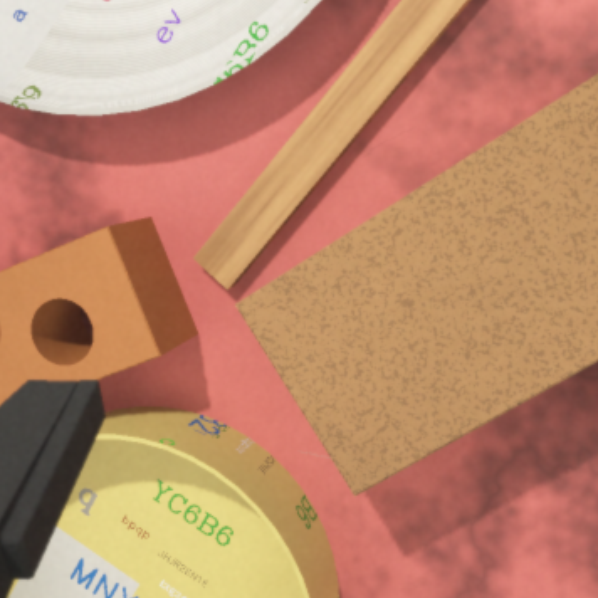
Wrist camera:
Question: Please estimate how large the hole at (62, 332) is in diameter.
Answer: 0.9 inches

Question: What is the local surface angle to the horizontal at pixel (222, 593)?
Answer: 0 degrees

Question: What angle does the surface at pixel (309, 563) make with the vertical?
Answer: 2 degrees

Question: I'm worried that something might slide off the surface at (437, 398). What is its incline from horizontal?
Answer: 0 degrees

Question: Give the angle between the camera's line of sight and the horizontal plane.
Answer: 70 degrees

